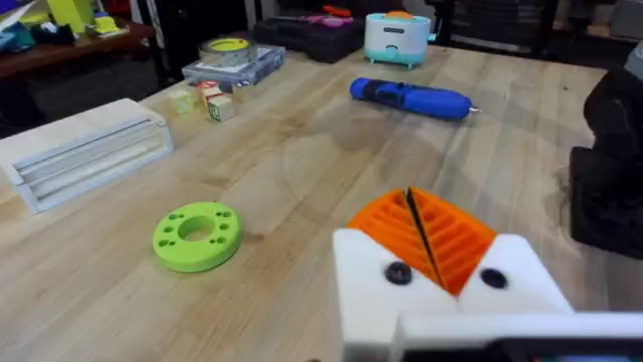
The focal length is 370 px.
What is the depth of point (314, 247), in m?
0.383
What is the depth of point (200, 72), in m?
0.702
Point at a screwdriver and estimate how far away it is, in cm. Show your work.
Location: (440, 104)
Edges: (413, 111), (416, 86)
Size in the image = sqrt((416 - 413)**2 + (111 - 86)**2) = 25 px
True size ~ 4.0 cm
Depth = focal length * true size / size in the image = 370 * 4.0 / 25 = 59.2 cm
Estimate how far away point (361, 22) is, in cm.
86.1
